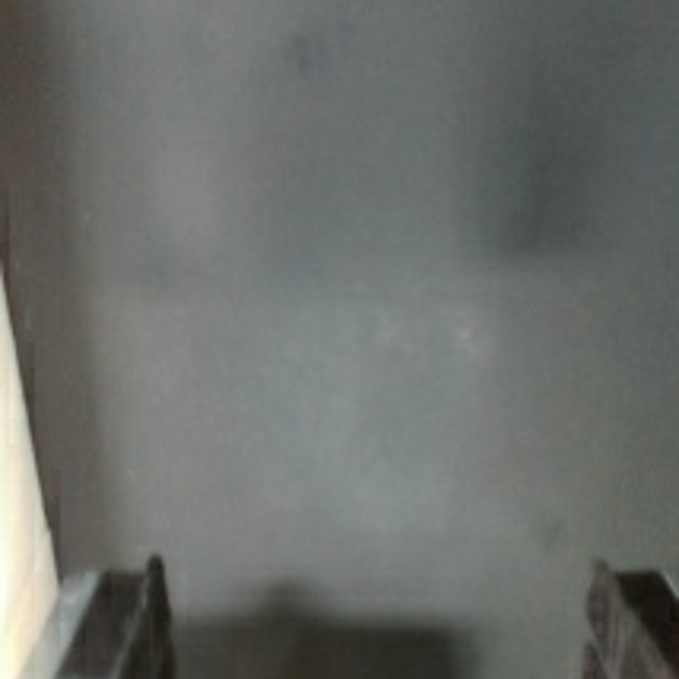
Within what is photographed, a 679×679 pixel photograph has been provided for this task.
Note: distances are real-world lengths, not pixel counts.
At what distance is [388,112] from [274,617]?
7.7 centimetres

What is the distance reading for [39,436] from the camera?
11.2 cm

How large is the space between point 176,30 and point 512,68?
2.38 inches

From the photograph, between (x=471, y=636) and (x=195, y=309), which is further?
(x=471, y=636)

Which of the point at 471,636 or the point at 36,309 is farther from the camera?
the point at 471,636

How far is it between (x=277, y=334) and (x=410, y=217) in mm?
31

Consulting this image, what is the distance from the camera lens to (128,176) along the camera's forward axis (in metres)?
0.10

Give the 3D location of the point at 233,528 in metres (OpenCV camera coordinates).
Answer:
(-0.025, 0.025, 0.121)

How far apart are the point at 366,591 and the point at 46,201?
87 millimetres

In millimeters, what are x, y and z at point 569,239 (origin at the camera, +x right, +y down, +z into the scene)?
(47, -11, 101)

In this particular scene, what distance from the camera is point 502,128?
0.310ft

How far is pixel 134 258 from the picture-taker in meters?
0.10

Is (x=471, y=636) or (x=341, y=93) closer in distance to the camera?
(x=341, y=93)

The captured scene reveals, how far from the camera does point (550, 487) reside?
0.393ft

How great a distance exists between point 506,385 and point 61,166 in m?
0.09

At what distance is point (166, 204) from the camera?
0.320 feet

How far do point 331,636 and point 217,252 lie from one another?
66 millimetres

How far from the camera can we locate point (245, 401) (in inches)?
4.36

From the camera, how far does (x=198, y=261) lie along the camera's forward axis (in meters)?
0.10

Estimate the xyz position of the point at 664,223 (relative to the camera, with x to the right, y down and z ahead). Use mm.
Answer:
(65, -13, 101)

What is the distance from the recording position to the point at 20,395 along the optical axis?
0.353 ft
